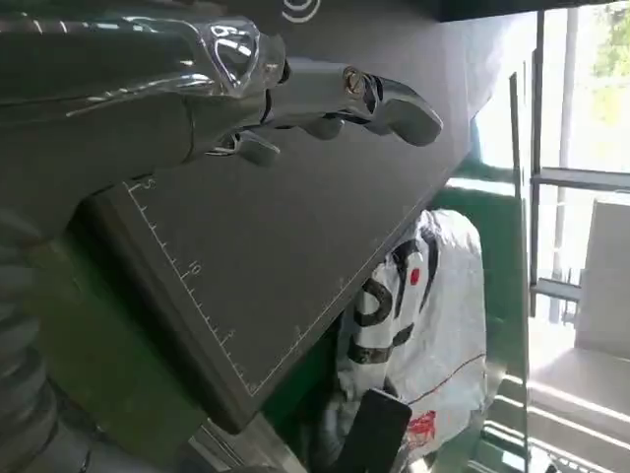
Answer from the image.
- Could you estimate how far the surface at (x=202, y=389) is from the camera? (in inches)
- 8.4 in.
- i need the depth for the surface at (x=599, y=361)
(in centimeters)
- 330.7 cm.
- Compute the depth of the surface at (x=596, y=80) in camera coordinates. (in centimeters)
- 244.5 cm.
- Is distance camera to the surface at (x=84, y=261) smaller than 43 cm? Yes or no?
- Yes.
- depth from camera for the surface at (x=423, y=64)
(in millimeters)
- 324 mm.
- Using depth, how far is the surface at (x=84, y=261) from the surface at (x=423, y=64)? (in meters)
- 0.274 m.
